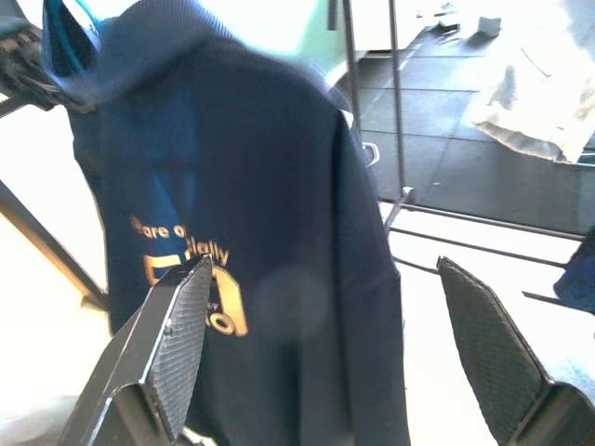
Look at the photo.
Q: From this vantage point, how far off is the point at [475, 364], in inches?
A: 3.5 inches
Q: how far the point at [219, 322] from the point at [158, 325]
Measure in inches.
A: 9.3 inches
Q: How long would a straight line from the point at [528, 386] to the point at [553, 417] be, in inches?
A: 0.2 inches
Q: Give me the depth of the point at [158, 325]. Measure in inches.
A: 3.0 inches
Q: Let me know the depth of the point at [553, 417]. Measure in inches.
A: 2.6 inches
Q: Distance from the point at [475, 364] to the point at [561, 399], in inches?
A: 1.0 inches
